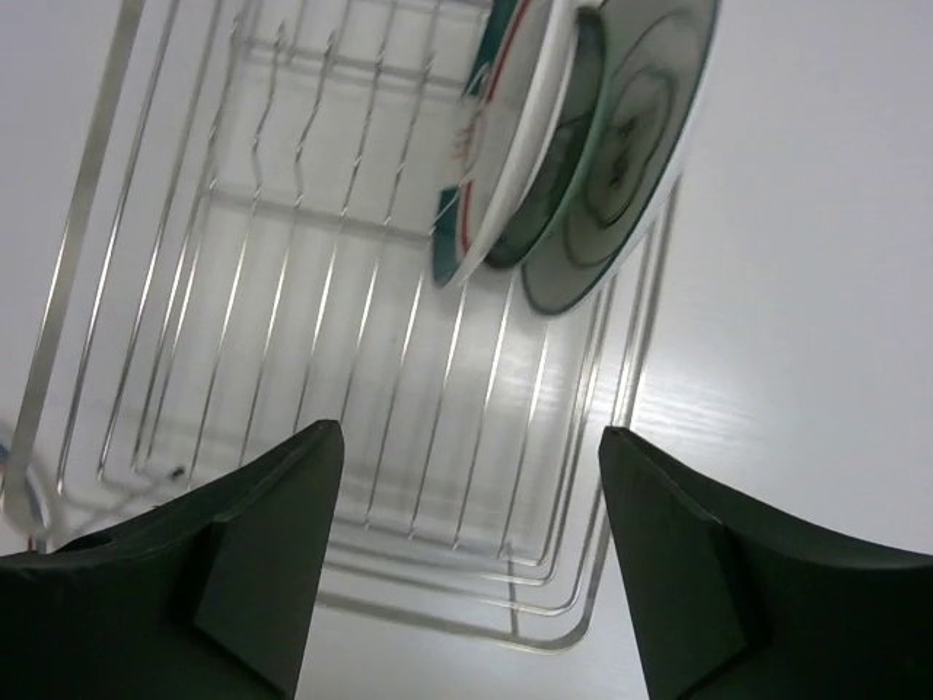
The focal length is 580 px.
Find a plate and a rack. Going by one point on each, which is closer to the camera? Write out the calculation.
Plate: pixel (659, 43), depth ≈ 27.8 cm
Rack: pixel (251, 298), depth ≈ 40.2 cm
Depths: 27.8 < 40.2
Answer: plate
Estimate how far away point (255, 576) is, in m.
0.09
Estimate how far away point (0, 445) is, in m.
0.39
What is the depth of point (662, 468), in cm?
10.8
